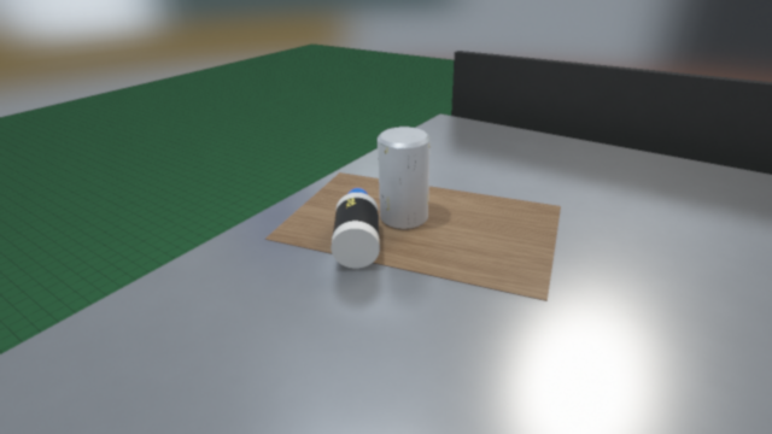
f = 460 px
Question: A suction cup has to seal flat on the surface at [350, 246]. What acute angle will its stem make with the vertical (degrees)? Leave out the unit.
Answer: 90

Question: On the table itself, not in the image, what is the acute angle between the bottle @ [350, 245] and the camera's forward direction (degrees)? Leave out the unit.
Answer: 1

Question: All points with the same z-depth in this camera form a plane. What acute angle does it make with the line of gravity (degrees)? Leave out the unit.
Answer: 30

